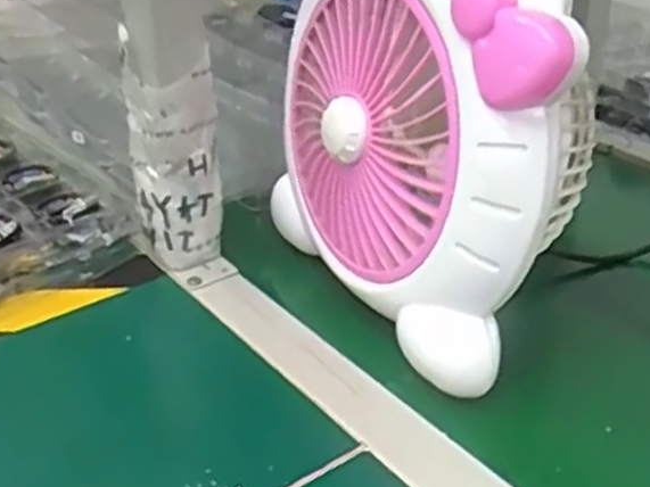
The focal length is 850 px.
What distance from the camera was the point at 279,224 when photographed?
0.636 meters

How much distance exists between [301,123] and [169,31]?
0.381ft

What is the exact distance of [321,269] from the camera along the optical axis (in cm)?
64.2

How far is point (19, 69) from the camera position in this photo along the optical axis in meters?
0.764

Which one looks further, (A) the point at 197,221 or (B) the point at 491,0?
(A) the point at 197,221

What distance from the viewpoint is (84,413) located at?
58.0cm

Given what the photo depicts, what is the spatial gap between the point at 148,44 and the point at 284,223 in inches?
6.34

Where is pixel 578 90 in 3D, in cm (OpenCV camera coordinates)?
(14.8, -9.0, 49.3)

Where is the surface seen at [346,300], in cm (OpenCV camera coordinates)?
(1.5, 4.0, 60.5)

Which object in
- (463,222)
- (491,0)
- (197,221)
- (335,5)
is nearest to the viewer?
(491,0)

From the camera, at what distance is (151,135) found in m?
0.544

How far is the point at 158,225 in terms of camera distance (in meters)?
0.580

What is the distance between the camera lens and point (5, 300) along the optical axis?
0.559 m

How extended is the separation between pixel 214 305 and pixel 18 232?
14.9 centimetres

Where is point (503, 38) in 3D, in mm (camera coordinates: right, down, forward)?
(86, -98, 402)

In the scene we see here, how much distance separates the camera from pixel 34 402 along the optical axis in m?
0.557

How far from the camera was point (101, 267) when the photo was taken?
0.595 metres

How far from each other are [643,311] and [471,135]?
273 millimetres

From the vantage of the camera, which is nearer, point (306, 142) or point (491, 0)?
point (491, 0)

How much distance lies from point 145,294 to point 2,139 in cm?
23.2

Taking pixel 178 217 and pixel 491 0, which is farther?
pixel 178 217

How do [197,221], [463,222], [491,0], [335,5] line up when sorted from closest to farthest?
1. [491,0]
2. [463,222]
3. [335,5]
4. [197,221]
